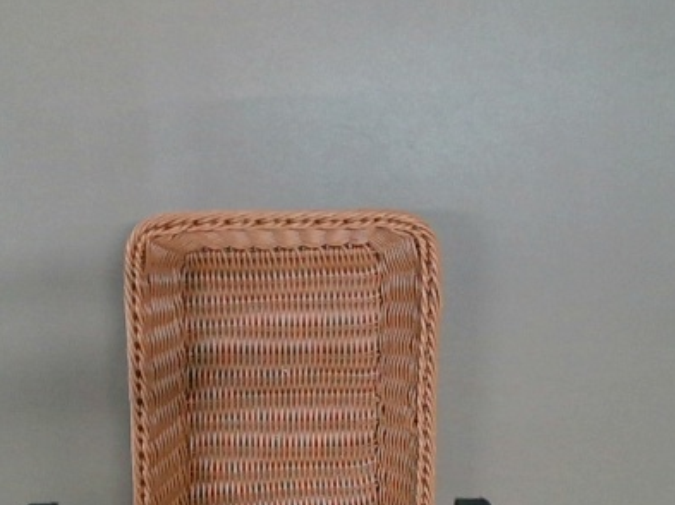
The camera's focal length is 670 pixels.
- the basket seen at (153,406) distance from viewpoint: 52.4 centimeters
